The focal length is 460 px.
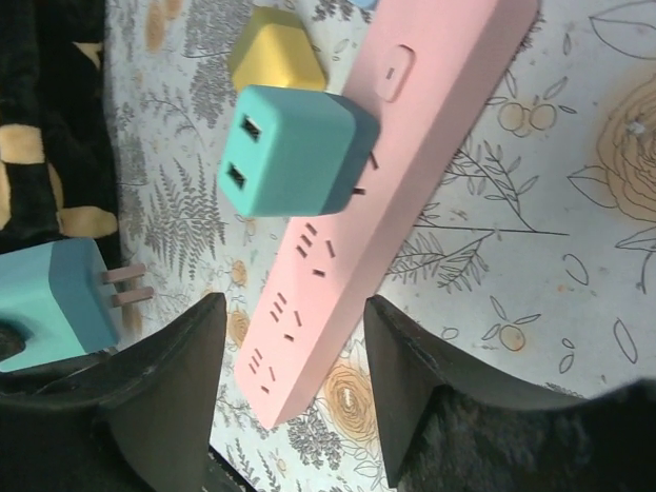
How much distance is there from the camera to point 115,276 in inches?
6.67

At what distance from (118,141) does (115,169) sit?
0.104ft

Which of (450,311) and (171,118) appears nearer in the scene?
(450,311)

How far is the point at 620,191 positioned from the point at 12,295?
0.192 m

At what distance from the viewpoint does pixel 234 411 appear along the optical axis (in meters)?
0.328

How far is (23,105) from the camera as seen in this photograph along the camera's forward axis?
1.268ft

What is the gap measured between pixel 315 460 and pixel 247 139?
0.646 ft

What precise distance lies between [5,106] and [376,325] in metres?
0.420

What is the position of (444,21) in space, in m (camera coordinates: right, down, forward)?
(0.035, -0.068, 0.141)

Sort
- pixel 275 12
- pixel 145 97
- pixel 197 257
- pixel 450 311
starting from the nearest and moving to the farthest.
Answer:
pixel 450 311, pixel 275 12, pixel 197 257, pixel 145 97

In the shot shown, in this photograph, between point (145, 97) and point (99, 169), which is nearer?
point (145, 97)

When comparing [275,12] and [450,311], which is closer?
[450,311]

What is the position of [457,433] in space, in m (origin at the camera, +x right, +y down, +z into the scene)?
(0.018, 0.026, 0.063)

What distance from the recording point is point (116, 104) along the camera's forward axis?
0.446 metres

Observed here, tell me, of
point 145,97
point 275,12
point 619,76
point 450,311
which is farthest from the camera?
point 145,97

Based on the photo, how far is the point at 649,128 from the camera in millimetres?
131

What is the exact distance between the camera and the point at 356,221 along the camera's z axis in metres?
0.177

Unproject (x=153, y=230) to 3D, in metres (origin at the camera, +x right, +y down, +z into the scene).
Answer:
(-0.161, -0.014, 0.408)

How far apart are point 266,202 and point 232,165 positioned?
0.066 feet

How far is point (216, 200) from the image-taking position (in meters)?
0.315

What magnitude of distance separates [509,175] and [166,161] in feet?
0.955

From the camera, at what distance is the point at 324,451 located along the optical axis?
25.4cm

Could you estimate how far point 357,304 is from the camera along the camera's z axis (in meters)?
0.205
